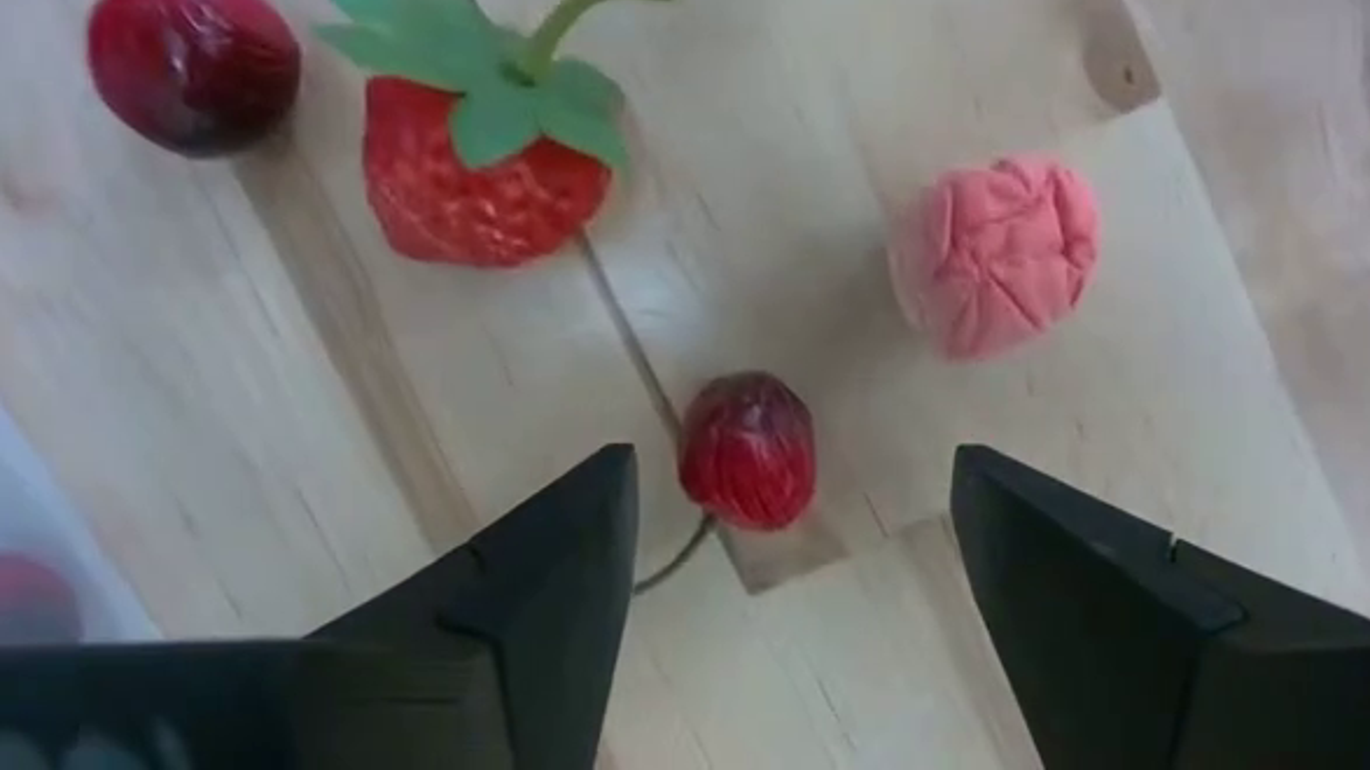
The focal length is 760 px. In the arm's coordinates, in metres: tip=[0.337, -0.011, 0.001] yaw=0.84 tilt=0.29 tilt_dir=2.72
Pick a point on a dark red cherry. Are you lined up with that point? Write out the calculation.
Dark red cherry: at (748, 449)
Going straight down, the gripper lands at: (818, 478)
Gap right in the picture: about -0.010 m
Gap up in the picture: about 0.005 m
Picture right, in the arm's axes = (cos(yaw), sin(yaw)) = (cos(0.84), sin(0.84)) = (0.667, 0.745)
Picture up, in the arm's axes = (-sin(yaw), cos(yaw)) = (-0.745, 0.667)
Move = gap right * picture right + gap up * picture up = -0.010 * (0.667, 0.745) + 0.005 * (-0.745, 0.667) = (-0.010, -0.004) m
Goal = tip + move = (0.337, -0.011) + (-0.010, -0.004) = (0.327, -0.015) m
Distance to move = sqrt((-0.010)^2 + (-0.004)^2) = 0.011 m
Lined up (within 0.02 m)? 0.011 < 0.02, so yes
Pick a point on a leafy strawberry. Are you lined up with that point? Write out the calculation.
Leafy strawberry: at (479, 152)
Going straight down, the gripper lands at: (818, 478)
Gap right in the picture: about -0.037 m
Gap up in the picture: about 0.042 m
Picture right, in the arm's axes = (cos(yaw), sin(yaw)) = (cos(0.84), sin(0.84)) = (0.667, 0.745)
Picture up, in the arm's axes = (-sin(yaw), cos(yaw)) = (-0.745, 0.667)
Move = gap right * picture right + gap up * picture up = -0.037 * (0.667, 0.745) + 0.042 * (-0.745, 0.667) = (-0.056, 0.000) m
Goal = tip + move = (0.337, -0.011) + (-0.056, 0.000) = (0.281, -0.011) m
Distance to move = sqrt((-0.056)^2 + 0.000^2) = 0.056 m
Lined up (within 0.02 m)? 0.056 >= 0.02, so no
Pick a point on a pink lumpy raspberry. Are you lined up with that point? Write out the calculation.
Pink lumpy raspberry: at (997, 250)
Going straight down, the gripper lands at: (818, 478)
Gap right in the picture: about 0.021 m
Gap up in the picture: about 0.032 m
Picture right, in the arm's axes = (cos(yaw), sin(yaw)) = (cos(0.84), sin(0.84)) = (0.667, 0.745)
Picture up, in the arm's axes = (-sin(yaw), cos(yaw)) = (-0.745, 0.667)
Move = gap right * picture right + gap up * picture up = 0.021 * (0.667, 0.745) + 0.032 * (-0.745, 0.667) = (-0.010, 0.037) m
Goal = tip + move = (0.337, -0.011) + (-0.010, 0.037) = (0.327, 0.026) m
Distance to move = sqrt((-0.010)^2 + 0.037^2) = 0.038 m
Lined up (within 0.02 m)? 0.038 >= 0.02, so no
